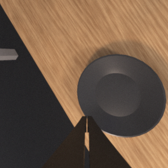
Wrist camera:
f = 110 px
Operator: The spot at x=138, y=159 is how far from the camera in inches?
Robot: 10.4
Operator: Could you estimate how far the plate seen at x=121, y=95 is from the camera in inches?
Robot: 9.7
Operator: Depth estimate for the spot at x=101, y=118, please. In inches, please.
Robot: 10.8
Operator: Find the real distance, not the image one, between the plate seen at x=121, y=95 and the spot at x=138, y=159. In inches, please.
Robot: 6.4
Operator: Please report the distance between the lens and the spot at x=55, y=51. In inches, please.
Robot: 12.2
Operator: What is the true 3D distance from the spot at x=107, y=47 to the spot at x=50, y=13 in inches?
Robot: 7.0
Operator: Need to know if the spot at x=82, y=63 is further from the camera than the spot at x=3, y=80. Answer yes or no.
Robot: no
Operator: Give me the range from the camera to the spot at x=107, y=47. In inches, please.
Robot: 9.5
